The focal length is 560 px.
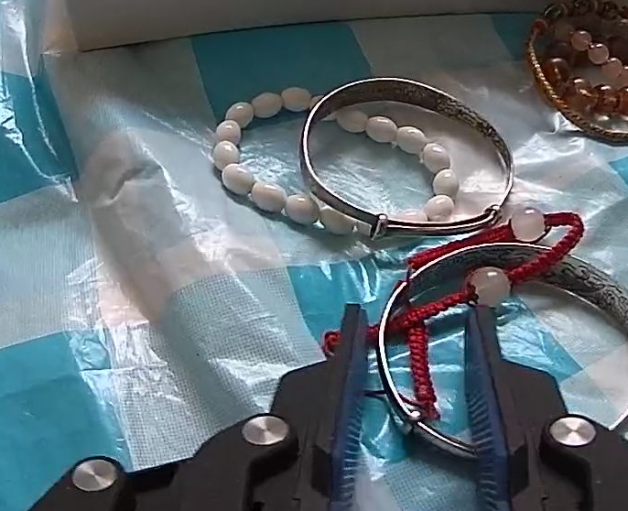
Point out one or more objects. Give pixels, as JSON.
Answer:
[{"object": "silver bangle", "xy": [597, 309]}, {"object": "red cord bracelet", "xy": [487, 255]}]

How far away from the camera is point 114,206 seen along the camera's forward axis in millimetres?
152

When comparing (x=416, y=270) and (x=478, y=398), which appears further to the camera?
(x=416, y=270)

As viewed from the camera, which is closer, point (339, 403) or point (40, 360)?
point (339, 403)

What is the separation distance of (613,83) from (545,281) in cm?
10.1

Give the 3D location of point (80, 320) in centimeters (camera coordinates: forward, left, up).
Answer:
(13.6, 6.0, -1.8)

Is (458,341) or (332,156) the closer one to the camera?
(458,341)

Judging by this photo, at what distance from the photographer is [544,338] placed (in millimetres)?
128

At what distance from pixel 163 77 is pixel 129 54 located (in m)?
0.018

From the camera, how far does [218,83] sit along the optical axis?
0.593 feet

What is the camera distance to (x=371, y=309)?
13.2cm

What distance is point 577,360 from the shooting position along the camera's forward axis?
4.81 inches

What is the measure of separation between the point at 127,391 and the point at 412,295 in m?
0.071

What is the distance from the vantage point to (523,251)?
14.0cm

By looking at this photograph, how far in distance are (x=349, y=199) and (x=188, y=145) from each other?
5.1 centimetres

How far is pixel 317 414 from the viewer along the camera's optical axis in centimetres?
8.9

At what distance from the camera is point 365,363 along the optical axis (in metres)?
0.107

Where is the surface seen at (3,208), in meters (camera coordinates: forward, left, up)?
(0.159, 0.099, 0.011)
